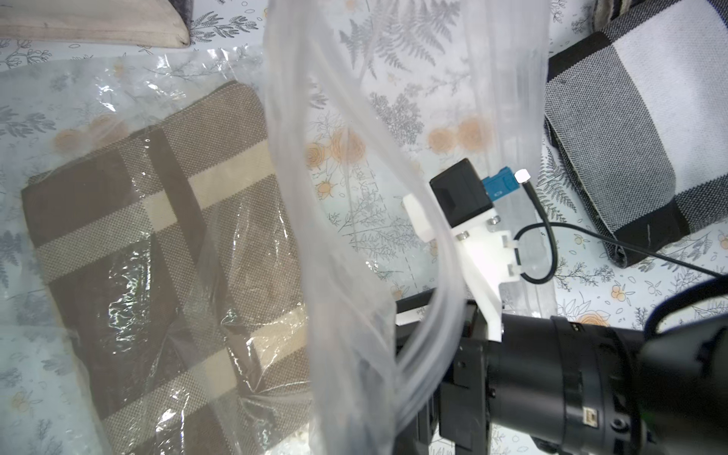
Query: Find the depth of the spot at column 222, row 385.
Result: 0.239 m
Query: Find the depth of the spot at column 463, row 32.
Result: 0.311 m
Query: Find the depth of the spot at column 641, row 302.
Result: 0.281 m
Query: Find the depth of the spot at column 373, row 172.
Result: 0.285 m
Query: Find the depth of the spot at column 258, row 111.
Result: 0.278 m
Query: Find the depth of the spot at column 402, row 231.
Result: 0.279 m
